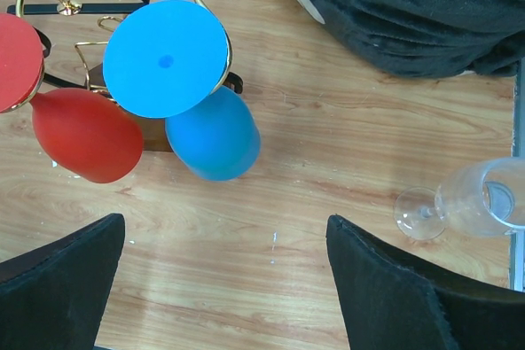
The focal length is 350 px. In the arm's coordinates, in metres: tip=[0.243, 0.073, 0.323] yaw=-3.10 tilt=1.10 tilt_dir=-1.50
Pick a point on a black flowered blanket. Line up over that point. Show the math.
Black flowered blanket: pixel (401, 13)
Spot straight below the gripper: (248, 248)
Error right in the image: about 0.158 m
Error up in the image: about 0.222 m
Image right, in the arm's axes = (cos(yaw), sin(yaw)) = (cos(-3.10), sin(-3.10)) = (-0.999, -0.042)
Image up, in the arm's axes = (-sin(yaw), cos(yaw)) = (0.042, -0.999)
Move = error right * image right + error up * image up = 0.158 * (-0.999, -0.042) + 0.222 * (0.042, -0.999) = (-0.149, -0.228) m
Goal = tip + move = (0.243, 0.073) + (-0.149, -0.228) = (0.094, -0.155) m
Length of the move = sqrt((-0.149)^2 + (-0.228)^2) = 0.272 m
Lined up before the move (within 0.02 m)? 0.272 >= 0.02, so no
